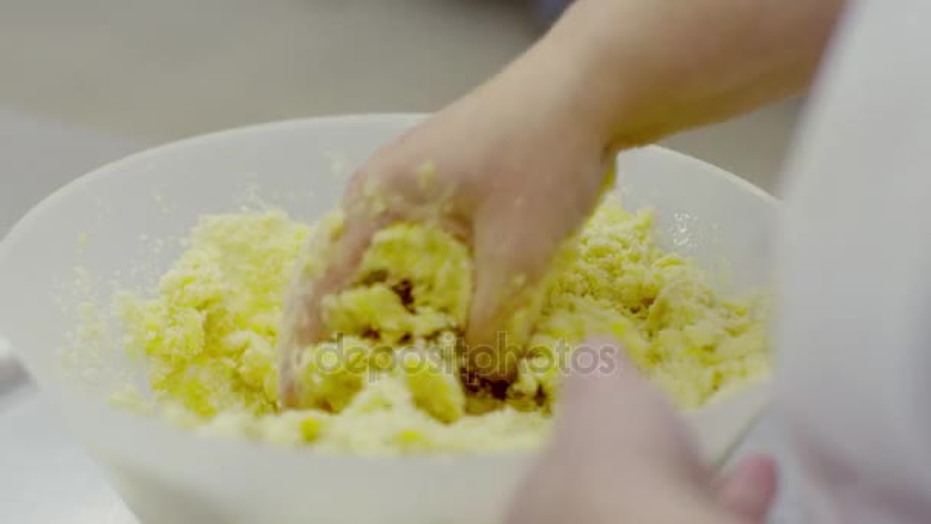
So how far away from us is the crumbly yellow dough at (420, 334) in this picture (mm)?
619 millimeters
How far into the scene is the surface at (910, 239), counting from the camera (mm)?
431 millimeters
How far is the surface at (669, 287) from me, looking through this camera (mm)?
678 millimeters
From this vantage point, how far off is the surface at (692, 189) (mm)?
717 millimeters
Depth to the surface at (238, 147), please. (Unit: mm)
732 millimeters
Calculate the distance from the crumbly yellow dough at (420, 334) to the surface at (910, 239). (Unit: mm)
238 millimeters
